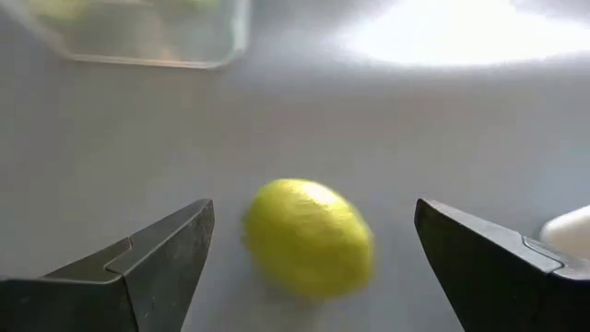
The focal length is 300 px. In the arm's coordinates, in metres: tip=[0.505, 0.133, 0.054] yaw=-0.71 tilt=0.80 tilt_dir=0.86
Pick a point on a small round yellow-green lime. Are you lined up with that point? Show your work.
Small round yellow-green lime: at (309, 237)
Where the gripper would land if lowered straight down: (320, 228)
Error right in the image ≈ -0.005 m
Error up in the image ≈ -0.004 m
Image right, in the arm's axes = (cos(yaw), sin(yaw)) = (cos(-0.71), sin(-0.71)) = (0.758, -0.652)
Image up, in the arm's axes = (-sin(yaw), cos(yaw)) = (0.652, 0.758)
Move = error right * image right + error up * image up = -0.005 * (0.758, -0.652) + (-0.004) * (0.652, 0.758) = (-0.006, 0.000) m
Target = tip + move = (0.505, 0.133) + (-0.006, 0.000) = (0.499, 0.133) m
Distance to move = sqrt((-0.006)^2 + 0.000^2) = 0.006 m
Lined up (within 0.02 m)? 0.006 < 0.02, so yes
